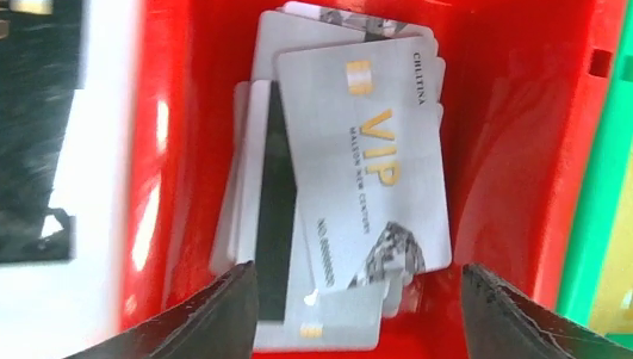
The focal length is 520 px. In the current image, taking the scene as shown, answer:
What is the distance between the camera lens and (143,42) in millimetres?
121

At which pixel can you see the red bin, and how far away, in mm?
[541, 106], 151 mm

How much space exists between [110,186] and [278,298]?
0.07 meters

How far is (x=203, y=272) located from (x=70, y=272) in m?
0.06

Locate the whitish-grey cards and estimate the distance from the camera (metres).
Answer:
[366, 166], 0.184 metres

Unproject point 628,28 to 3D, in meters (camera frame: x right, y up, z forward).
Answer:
(0.085, 0.041, 0.136)

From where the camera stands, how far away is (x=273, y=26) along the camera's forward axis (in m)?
0.18

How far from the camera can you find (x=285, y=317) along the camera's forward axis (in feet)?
0.62

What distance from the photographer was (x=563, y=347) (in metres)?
0.08

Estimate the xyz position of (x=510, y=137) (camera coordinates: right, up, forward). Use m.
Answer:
(0.065, 0.014, 0.167)

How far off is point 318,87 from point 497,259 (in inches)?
3.30

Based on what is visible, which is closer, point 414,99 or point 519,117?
point 519,117

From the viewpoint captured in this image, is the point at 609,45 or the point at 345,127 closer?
the point at 609,45

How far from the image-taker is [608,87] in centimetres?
13.8

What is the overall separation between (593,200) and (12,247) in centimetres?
18.5

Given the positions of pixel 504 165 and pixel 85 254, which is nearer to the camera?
pixel 504 165

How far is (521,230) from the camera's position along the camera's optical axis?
0.508ft

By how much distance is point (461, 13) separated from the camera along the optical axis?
0.20m

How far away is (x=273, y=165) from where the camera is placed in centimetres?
18.0
